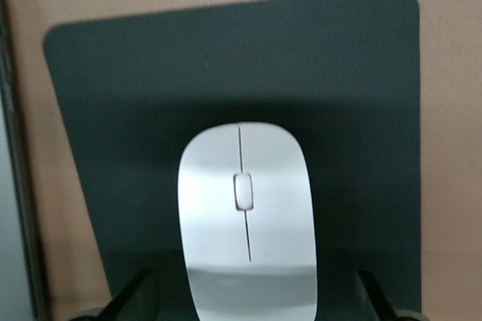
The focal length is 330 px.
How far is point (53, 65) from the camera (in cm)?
14.2
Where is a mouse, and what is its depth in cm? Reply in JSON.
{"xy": [245, 210], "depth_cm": 13.6}
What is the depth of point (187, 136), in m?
0.152
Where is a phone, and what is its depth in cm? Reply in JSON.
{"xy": [23, 309], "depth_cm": 15.8}
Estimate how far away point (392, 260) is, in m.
0.174
